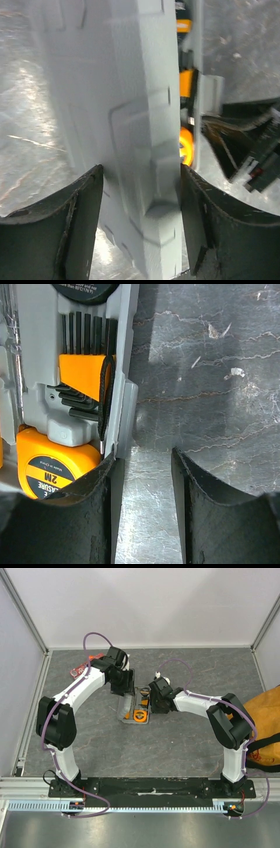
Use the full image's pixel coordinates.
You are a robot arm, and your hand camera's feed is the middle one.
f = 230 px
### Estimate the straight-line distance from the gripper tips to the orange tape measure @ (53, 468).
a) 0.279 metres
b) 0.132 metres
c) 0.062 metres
c

